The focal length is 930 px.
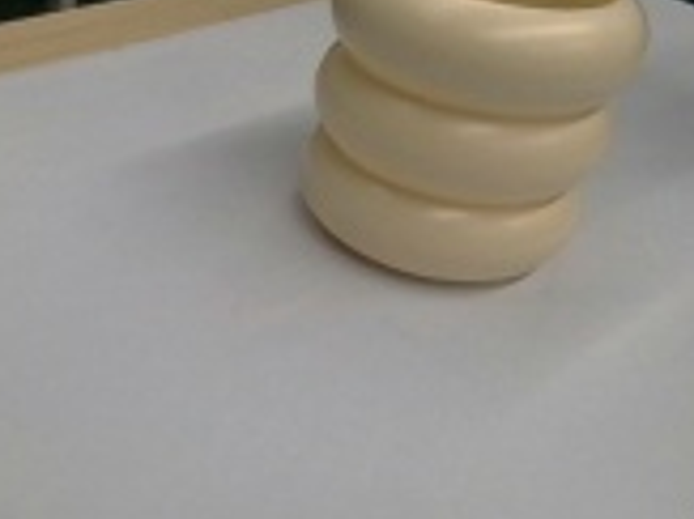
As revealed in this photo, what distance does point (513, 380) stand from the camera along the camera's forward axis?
0.998 feet

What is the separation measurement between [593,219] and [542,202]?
8.4 cm

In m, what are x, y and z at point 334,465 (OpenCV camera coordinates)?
(-0.004, 0.057, 0.257)

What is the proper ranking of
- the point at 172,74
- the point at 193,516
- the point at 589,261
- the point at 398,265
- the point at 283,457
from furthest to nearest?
1. the point at 172,74
2. the point at 589,261
3. the point at 398,265
4. the point at 283,457
5. the point at 193,516

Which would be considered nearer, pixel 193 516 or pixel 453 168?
pixel 193 516

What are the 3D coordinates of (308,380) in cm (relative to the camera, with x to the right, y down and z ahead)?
(-1.2, 3.7, 28.4)

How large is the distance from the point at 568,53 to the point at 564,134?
3.0 centimetres

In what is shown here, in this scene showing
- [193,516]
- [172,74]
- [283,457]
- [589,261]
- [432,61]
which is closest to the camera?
[193,516]

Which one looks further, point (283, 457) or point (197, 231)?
point (197, 231)

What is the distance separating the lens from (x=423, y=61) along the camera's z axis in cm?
29.2

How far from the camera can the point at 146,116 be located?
1.314ft

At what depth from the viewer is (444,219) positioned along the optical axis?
0.319 meters

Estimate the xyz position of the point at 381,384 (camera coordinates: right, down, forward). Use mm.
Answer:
(9, 39, 289)

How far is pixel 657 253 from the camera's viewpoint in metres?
0.390

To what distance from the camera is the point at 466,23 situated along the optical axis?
0.287 meters

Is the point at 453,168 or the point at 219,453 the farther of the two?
the point at 453,168

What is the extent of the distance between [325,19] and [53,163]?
0.747 feet

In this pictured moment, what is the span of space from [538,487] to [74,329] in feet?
0.469

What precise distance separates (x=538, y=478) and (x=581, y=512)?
1.4 cm

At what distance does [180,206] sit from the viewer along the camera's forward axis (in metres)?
0.347

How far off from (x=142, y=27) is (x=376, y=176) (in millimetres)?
277

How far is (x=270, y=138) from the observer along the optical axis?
1.326 ft

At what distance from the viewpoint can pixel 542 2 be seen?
1.159ft
